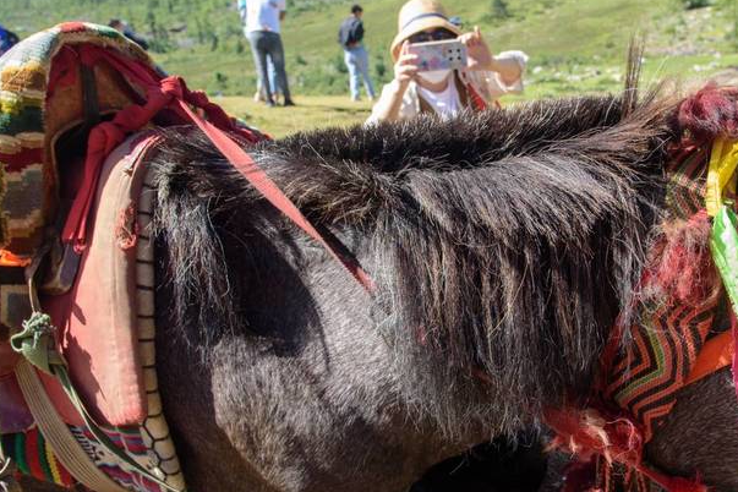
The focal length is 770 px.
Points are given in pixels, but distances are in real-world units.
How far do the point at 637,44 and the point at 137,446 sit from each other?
194cm

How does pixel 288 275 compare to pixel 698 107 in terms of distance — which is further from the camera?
pixel 288 275

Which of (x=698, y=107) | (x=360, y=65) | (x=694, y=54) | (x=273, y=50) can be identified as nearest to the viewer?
(x=698, y=107)

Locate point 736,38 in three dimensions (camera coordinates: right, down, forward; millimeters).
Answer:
(14260, -8066, 28773)

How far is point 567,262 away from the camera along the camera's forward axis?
6.62 feet

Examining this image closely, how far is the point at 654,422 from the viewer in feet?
6.72

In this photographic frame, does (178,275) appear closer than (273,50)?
Yes

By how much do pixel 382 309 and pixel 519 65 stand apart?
2807 mm

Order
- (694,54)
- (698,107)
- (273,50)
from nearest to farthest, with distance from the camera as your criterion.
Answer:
(698,107), (273,50), (694,54)

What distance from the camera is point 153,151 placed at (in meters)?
2.51

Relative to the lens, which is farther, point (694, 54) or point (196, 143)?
point (694, 54)

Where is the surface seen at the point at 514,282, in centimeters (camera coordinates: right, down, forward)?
(38, 9, 200)

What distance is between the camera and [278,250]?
2364 millimetres

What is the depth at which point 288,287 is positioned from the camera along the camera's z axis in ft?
7.70

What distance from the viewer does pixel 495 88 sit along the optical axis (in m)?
4.62

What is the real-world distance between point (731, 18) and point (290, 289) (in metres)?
35.0

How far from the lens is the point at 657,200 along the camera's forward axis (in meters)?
2.02

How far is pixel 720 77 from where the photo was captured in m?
2.59

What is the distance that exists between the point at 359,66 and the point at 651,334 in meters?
13.5

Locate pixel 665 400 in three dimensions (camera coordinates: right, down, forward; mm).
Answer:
(790, 412, 2001)

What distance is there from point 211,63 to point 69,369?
174 ft

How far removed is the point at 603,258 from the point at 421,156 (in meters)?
0.62

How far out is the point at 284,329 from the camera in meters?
2.33
